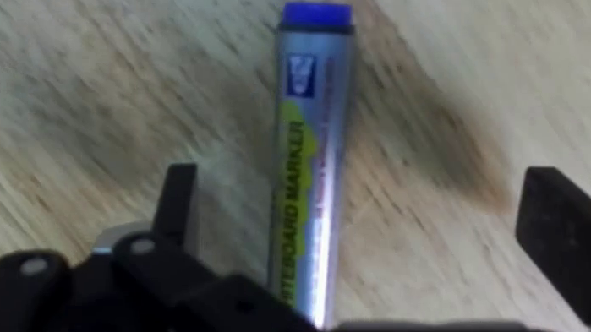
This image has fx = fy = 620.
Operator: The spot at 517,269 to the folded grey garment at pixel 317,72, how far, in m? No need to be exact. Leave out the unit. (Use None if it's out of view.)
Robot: None
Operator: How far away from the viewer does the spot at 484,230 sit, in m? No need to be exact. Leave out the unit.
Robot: 0.18
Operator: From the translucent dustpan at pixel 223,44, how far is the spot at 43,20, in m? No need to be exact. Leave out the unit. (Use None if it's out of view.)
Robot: None
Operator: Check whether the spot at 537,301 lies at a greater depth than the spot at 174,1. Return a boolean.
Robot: true
